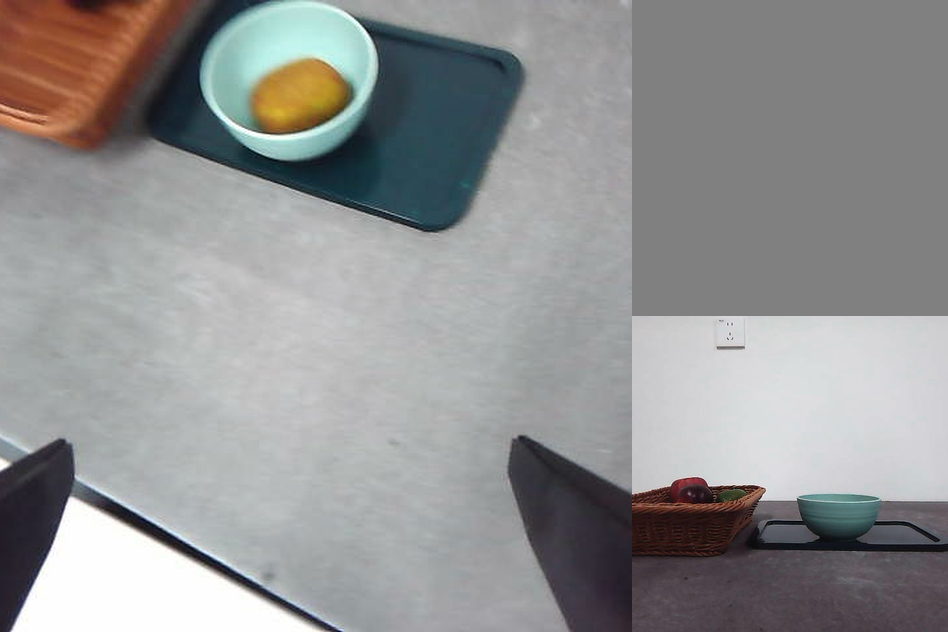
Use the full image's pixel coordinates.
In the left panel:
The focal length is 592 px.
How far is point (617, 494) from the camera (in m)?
0.096
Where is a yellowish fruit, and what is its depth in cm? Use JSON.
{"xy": [301, 96], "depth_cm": 41.0}
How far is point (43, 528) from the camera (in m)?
0.111
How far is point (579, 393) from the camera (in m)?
0.361
